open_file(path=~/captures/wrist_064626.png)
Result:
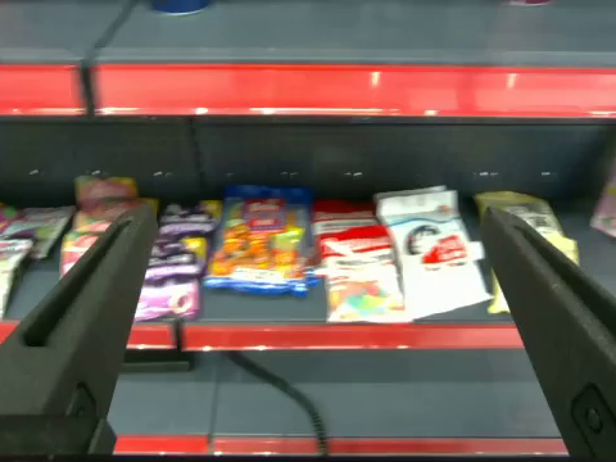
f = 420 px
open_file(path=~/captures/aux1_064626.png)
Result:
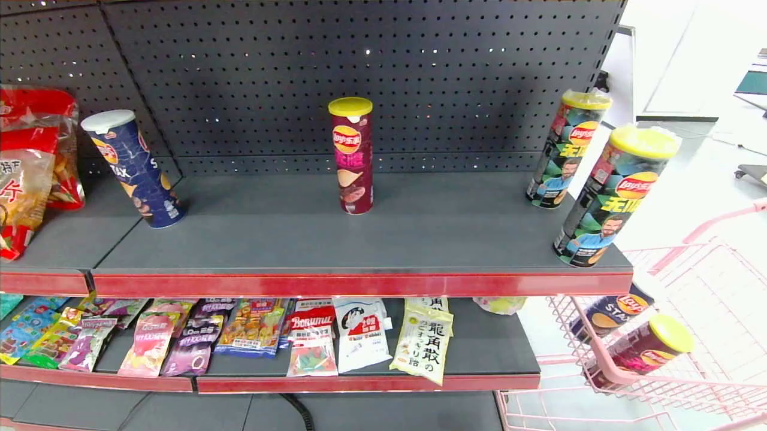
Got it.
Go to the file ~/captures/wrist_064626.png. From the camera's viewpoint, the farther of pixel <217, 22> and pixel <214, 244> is pixel <214, 244>.
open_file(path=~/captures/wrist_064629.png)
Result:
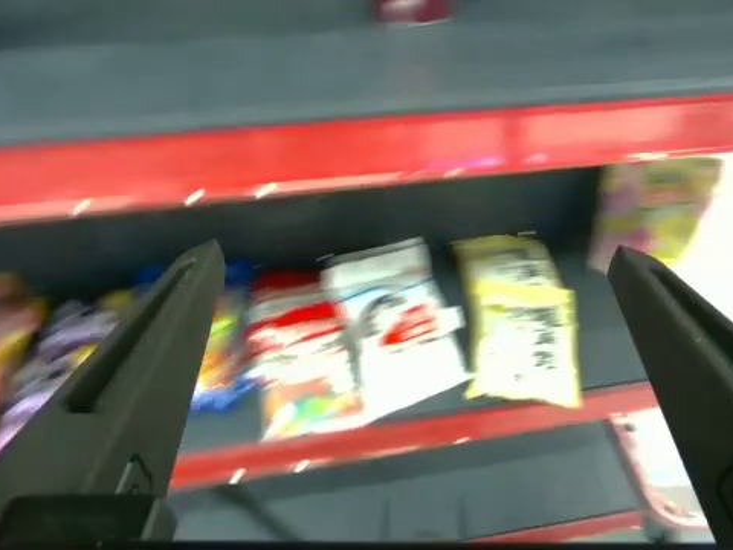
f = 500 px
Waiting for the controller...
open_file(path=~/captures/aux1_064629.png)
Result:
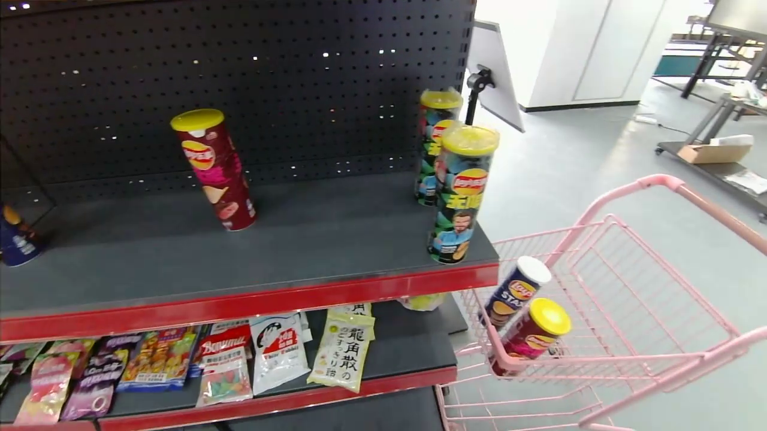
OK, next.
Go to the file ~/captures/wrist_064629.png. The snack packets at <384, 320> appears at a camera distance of 25.5 in.
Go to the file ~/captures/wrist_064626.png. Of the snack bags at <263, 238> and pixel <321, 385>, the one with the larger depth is pixel <321, 385>.
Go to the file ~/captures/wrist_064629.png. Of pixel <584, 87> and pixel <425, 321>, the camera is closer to pixel <584, 87>.
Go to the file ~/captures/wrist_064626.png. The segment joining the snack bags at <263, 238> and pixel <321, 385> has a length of 17.4 in.
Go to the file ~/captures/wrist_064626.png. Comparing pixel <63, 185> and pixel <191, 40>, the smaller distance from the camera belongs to pixel <191, 40>.
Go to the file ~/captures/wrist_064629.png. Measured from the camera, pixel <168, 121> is 11.8 in away.
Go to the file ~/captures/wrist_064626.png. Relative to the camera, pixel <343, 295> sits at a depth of 25.6 in.
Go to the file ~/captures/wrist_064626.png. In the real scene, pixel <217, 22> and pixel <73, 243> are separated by 18.3 in, point to point.
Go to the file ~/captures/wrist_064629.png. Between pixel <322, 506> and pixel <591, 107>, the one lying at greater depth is pixel <322, 506>.
